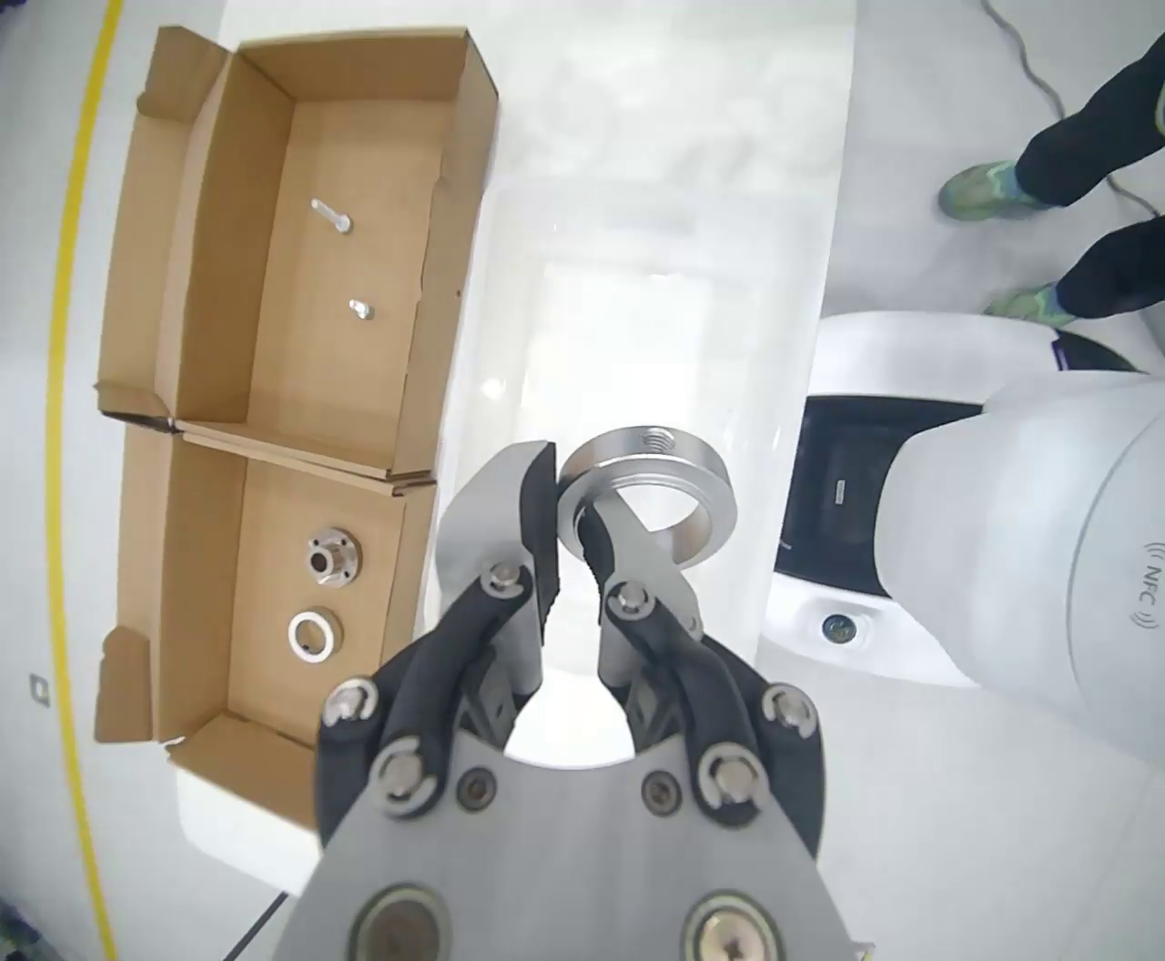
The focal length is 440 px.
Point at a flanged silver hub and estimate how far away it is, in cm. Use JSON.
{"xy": [334, 558], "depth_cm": 38.5}
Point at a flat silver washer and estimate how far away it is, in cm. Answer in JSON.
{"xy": [316, 633], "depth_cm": 41.6}
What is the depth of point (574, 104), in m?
0.34
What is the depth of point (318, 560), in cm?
39.0
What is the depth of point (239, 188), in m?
0.35
